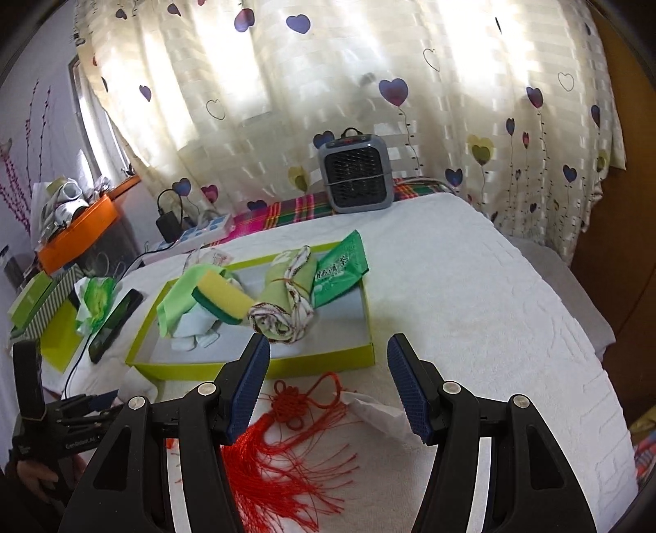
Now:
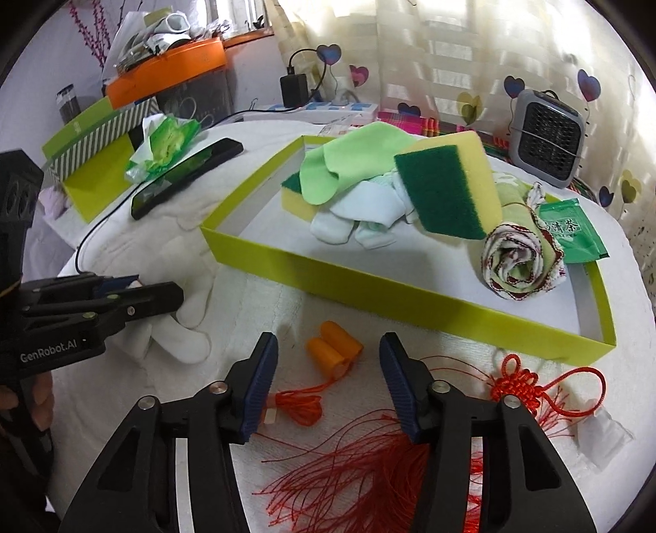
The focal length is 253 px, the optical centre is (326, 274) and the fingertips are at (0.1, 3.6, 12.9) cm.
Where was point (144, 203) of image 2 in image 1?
[97, 350]
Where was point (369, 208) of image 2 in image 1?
[190, 328]
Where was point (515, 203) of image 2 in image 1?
[272, 281]
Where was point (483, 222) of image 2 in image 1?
[233, 314]
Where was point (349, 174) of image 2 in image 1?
[174, 314]
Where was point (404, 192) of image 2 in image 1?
[206, 310]
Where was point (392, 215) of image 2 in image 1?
[201, 327]
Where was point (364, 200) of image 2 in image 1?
[186, 325]
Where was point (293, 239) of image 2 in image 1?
[172, 354]
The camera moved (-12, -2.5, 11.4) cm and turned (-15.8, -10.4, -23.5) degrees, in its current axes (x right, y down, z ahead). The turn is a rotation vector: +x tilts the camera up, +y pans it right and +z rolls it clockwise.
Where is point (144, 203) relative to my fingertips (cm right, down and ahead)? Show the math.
Match in image 1: (97, 350)
Lens distortion: too large to triangulate
Depth by eye ≈ 23.1 cm
Right of the camera ≈ -21.4 cm
Down from the camera ≈ -8.3 cm
Offset = (right, down, depth) - fingertips = (-21.4, -8.3, 23.1) - (0.1, 3.6, 12.9) = (-21.5, -11.9, 10.2) cm
If I closed now, would that point be between the fingertips? no
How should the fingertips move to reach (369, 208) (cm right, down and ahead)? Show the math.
Match in image 1: (190, 328)
Lens distortion: too large to triangulate
Depth by eye ≈ 13.7 cm
Right of the camera = (x - centre x) * depth / focal length = (369 - 326) * 13.7 / 253 = 2.3 cm
Down from the camera = (y - centre y) * depth / focal length = (208 - 274) * 13.7 / 253 = -3.6 cm
Offset = (right, down, depth) - fingertips = (2.3, -3.6, 13.7) - (0.1, 3.6, 12.9) = (2.2, -7.2, 0.8) cm
If I closed now, would that point be between the fingertips? no
